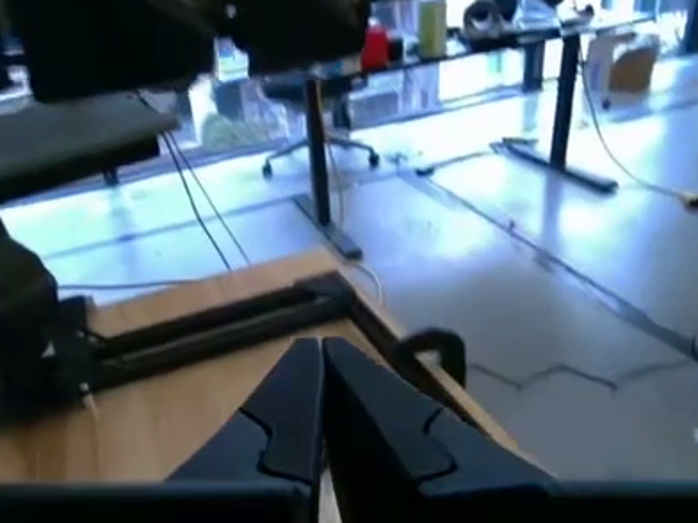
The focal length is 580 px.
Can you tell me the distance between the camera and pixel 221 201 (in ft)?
10.348

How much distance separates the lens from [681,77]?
14.840 ft

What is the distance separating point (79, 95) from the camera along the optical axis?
0.589 ft

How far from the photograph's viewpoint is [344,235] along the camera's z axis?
270.2 cm

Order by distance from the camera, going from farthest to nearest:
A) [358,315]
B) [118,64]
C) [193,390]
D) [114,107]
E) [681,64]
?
[681,64] > [114,107] > [358,315] > [193,390] > [118,64]

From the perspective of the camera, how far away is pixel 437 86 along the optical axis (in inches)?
159.89

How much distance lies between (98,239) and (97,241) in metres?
0.022

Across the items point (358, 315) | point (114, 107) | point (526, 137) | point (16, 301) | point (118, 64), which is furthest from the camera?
point (526, 137)

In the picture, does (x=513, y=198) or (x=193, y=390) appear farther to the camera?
(x=513, y=198)

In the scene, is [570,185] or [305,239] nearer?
[305,239]

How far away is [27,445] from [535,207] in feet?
8.776

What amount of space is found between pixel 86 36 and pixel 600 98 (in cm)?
463.9

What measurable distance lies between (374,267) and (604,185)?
131.8 cm

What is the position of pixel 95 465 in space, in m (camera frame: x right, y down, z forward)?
(-0.235, 0.190, 0.508)

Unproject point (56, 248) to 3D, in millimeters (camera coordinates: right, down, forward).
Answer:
(-1497, -68, 2774)

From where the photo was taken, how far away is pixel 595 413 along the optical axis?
5.631 feet

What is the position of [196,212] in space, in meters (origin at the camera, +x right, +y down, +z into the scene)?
(-0.825, -0.264, 3.036)

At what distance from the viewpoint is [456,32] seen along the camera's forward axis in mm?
2515

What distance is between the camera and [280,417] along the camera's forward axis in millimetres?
72

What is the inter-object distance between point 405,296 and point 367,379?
220.8 cm

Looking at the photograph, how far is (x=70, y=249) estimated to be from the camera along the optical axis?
2746 mm

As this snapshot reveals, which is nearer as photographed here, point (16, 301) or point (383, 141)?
point (16, 301)

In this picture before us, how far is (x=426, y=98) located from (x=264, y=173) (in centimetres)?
132.1
